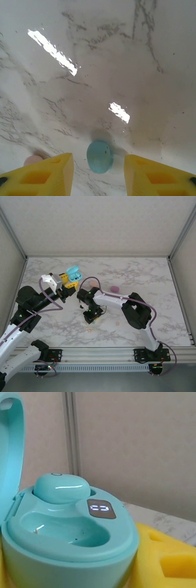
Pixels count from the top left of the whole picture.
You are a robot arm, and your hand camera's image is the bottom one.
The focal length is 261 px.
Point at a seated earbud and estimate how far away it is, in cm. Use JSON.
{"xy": [61, 488], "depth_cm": 9.1}
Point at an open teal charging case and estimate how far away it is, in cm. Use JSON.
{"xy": [69, 548], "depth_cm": 6.0}
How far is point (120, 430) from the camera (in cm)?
87.3
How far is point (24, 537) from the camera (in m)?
0.065
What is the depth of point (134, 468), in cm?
88.9
